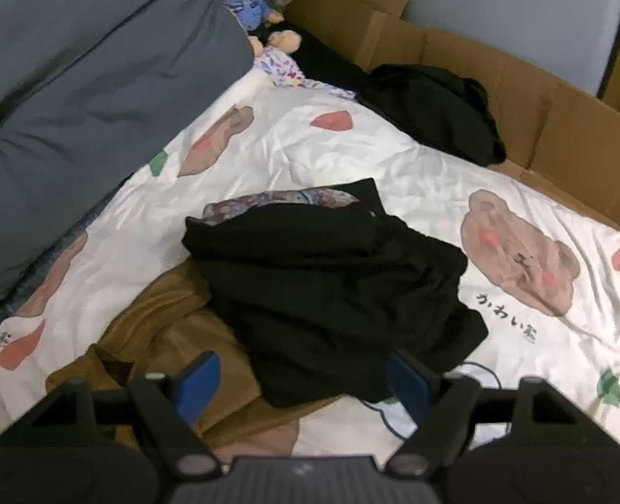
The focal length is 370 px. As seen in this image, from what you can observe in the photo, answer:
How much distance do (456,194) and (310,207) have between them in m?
0.305

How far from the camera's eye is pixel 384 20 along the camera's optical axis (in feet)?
2.128

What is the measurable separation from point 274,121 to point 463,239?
14.15 inches

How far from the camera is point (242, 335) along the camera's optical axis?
35.6 centimetres

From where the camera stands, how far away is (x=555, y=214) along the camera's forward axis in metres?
0.540

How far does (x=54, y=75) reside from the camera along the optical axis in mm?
347

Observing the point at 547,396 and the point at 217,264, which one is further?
the point at 217,264

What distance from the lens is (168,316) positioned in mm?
369

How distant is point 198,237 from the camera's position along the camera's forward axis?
0.378m

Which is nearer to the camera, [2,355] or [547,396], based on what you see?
[547,396]

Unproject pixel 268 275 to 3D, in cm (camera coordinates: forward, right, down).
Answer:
(36.7, -4.2, 2.4)

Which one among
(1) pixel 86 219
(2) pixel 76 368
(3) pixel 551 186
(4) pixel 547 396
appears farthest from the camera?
(3) pixel 551 186

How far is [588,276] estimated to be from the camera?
1.491ft

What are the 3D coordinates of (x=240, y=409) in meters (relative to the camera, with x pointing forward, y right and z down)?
(0.337, -0.070, 0.159)

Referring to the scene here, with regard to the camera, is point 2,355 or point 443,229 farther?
point 443,229

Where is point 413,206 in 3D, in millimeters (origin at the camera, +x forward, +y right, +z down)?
(542, 160, -71)

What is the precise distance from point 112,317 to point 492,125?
75.6cm

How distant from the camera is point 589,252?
0.485m

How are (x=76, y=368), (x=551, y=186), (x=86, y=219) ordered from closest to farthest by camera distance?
(x=76, y=368)
(x=86, y=219)
(x=551, y=186)

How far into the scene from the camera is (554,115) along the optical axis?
555 millimetres

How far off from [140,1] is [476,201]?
24.13 inches

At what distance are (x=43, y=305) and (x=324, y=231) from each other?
1.308 ft

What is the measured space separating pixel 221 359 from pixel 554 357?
1.343 feet
